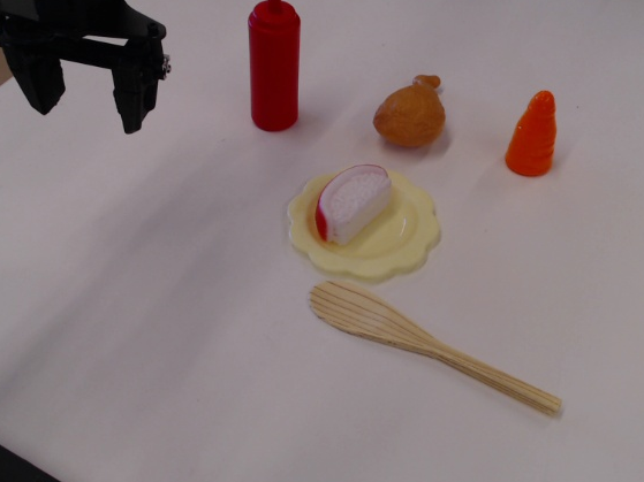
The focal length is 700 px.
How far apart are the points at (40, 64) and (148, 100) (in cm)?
6.3
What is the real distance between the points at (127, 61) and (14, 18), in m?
0.071
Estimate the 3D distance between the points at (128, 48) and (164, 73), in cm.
2.2
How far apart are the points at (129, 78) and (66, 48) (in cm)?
4.2
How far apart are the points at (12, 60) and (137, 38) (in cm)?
7.9
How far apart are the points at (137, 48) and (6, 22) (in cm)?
7.6
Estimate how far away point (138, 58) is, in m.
0.369
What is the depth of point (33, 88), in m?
0.398
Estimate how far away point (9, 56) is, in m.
0.383
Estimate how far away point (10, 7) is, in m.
0.369
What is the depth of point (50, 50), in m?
0.384
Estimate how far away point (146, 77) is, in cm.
38.1
